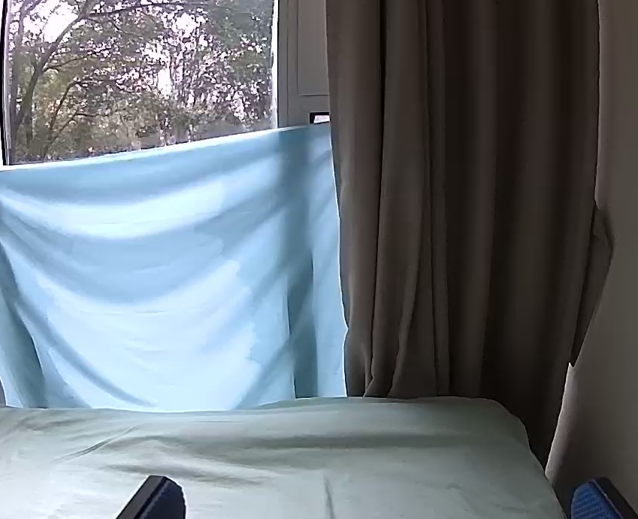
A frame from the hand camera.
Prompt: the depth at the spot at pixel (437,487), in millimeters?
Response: 744 mm

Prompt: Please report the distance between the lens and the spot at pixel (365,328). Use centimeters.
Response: 96 cm

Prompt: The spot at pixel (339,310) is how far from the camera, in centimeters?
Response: 114 cm

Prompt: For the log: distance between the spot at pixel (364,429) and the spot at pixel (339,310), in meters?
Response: 0.33 m

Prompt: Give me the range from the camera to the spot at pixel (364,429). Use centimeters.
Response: 89 cm

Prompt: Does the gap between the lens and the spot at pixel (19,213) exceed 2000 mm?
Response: No

